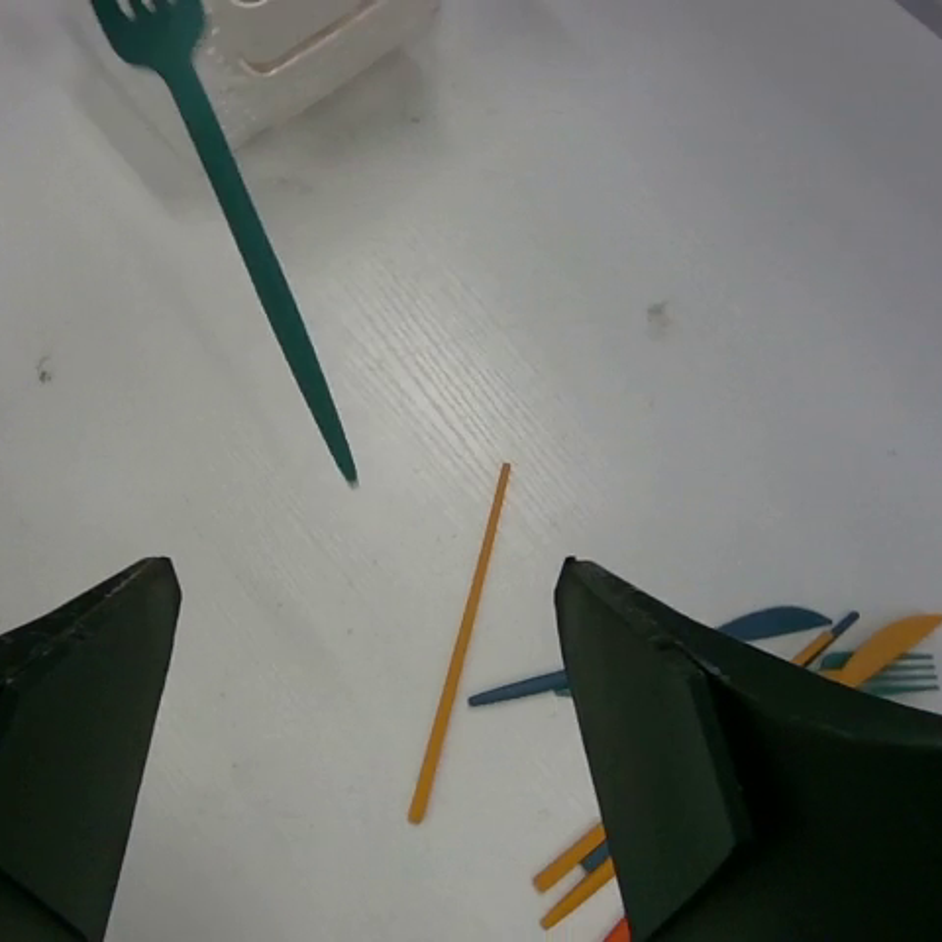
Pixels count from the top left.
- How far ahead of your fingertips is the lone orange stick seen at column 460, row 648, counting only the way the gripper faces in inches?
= 4
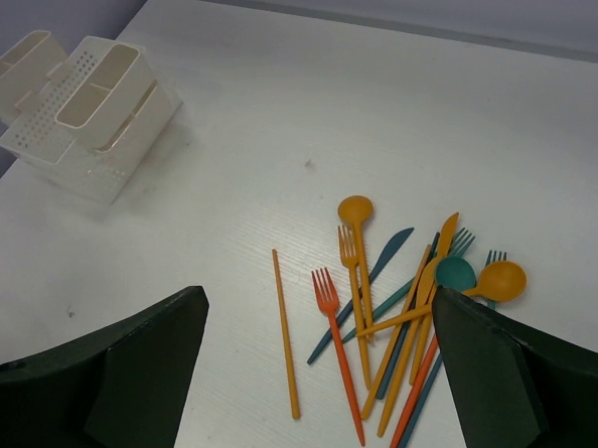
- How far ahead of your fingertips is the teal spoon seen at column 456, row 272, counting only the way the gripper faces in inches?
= 6
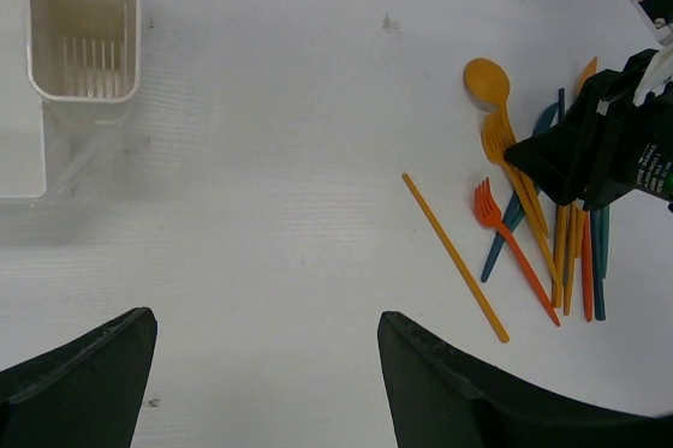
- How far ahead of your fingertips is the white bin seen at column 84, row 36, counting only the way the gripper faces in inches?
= 8
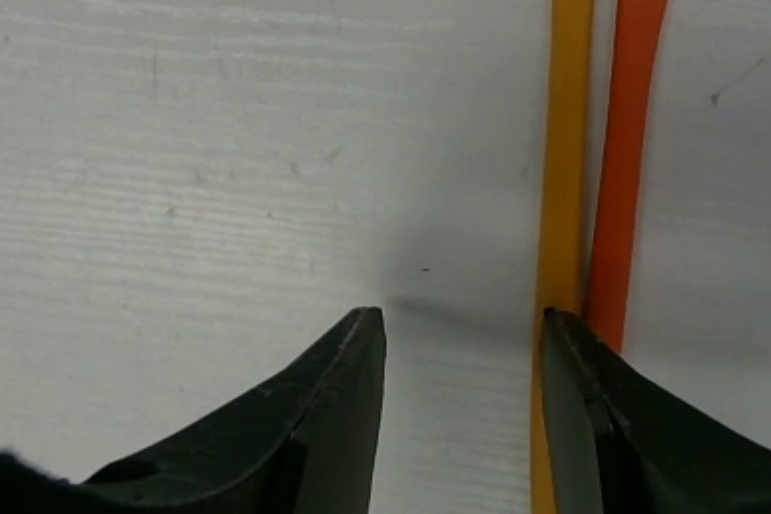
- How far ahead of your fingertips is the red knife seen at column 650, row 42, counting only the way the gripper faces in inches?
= 1
